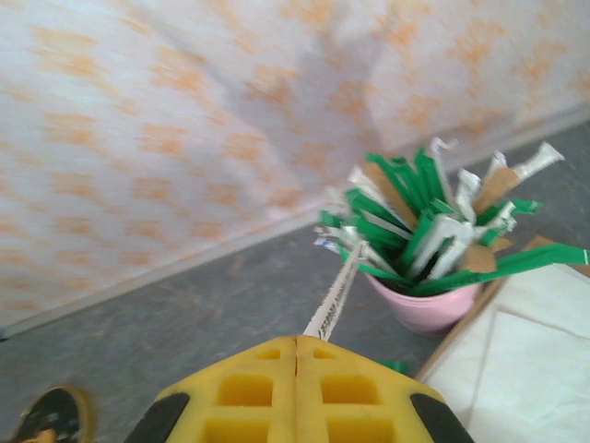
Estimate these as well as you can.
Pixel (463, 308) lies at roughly 339 millimeters from the camera.
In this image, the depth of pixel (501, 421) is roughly 335 millimeters.
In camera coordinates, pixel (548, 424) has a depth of 323 millimeters.
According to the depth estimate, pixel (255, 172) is 490 millimeters from the camera.
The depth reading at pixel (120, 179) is 459 millimeters.
